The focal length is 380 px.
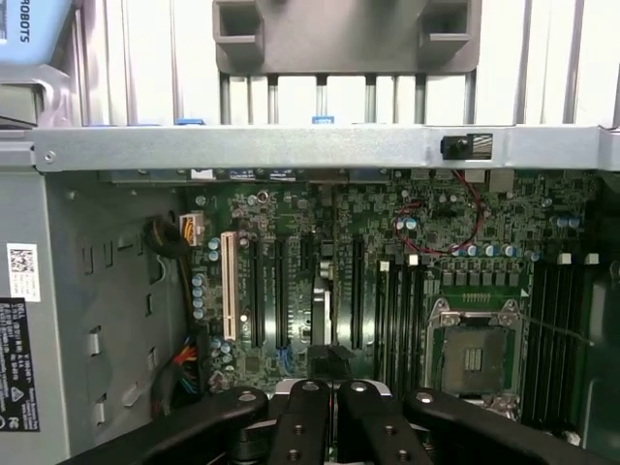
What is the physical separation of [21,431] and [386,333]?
238 mm

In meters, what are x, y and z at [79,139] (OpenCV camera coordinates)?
(-0.092, -0.039, 0.151)

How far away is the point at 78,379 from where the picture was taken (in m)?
0.18

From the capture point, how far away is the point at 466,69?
29.8 centimetres

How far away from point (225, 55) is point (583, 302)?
34.6 centimetres

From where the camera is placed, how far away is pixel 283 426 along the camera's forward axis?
0.08 meters

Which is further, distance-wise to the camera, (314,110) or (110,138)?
(314,110)

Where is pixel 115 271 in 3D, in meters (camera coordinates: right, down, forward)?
(-0.110, 0.020, 0.215)

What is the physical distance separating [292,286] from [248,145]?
178 mm

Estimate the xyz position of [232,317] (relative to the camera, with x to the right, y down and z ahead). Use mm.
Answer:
(-61, 64, 302)

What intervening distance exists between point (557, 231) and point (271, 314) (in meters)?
0.24

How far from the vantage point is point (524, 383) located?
31.1 centimetres

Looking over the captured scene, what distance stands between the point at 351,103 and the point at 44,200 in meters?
0.23

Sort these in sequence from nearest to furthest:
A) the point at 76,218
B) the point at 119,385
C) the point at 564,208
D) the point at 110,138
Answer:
the point at 110,138 < the point at 76,218 < the point at 119,385 < the point at 564,208

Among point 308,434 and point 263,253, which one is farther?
point 263,253

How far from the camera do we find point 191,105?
12.36 inches

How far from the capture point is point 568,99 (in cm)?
30.0

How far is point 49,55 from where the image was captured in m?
0.30

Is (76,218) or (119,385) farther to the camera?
(119,385)

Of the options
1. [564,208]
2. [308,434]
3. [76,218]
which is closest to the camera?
[308,434]

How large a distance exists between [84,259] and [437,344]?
26.0cm

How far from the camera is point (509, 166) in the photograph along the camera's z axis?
147 mm

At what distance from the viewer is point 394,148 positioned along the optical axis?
0.484 ft
